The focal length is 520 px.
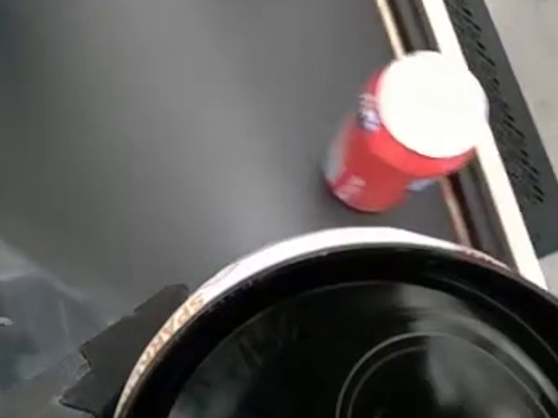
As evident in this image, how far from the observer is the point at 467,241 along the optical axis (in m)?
0.38

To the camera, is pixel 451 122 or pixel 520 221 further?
pixel 520 221

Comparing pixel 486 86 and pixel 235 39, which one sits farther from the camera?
pixel 486 86

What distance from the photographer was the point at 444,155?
0.844 feet

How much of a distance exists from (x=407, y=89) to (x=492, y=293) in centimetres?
19.6

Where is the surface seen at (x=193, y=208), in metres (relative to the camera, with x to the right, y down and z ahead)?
(-0.060, -0.001, 0.363)

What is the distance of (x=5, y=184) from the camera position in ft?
1.15

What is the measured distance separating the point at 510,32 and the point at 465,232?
1216mm

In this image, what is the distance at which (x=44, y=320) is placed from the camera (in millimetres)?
337

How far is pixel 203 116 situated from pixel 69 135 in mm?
95

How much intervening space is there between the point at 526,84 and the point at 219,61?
1.22 meters

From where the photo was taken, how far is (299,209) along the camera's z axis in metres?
0.37

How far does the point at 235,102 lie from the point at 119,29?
101mm

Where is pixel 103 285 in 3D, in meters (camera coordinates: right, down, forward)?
(-0.118, 0.051, 0.346)

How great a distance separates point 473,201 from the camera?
37.9 centimetres

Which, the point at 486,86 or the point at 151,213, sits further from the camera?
the point at 486,86

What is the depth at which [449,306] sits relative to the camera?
83 millimetres

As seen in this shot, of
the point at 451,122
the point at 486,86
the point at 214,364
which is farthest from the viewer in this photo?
the point at 486,86

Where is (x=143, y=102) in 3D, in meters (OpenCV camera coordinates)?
(-0.098, -0.077, 0.374)

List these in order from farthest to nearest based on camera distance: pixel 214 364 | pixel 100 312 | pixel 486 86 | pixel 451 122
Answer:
pixel 486 86, pixel 100 312, pixel 451 122, pixel 214 364

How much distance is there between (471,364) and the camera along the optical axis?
82 millimetres

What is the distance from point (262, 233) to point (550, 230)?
489 mm

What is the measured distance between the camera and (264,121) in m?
0.38
